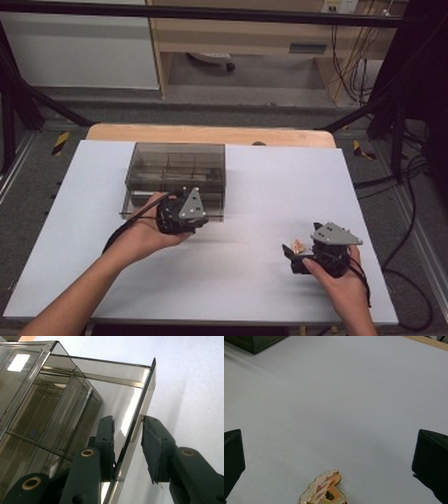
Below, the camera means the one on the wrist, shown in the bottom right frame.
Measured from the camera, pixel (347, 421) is 19 cm away.
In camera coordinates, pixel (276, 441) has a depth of 16 cm.
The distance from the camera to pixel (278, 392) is 20 cm.
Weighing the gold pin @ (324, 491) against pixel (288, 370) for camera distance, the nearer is the gold pin @ (324, 491).
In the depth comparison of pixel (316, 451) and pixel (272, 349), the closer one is pixel (316, 451).
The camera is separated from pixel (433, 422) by 21 cm.
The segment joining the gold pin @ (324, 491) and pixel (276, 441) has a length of 6 cm.
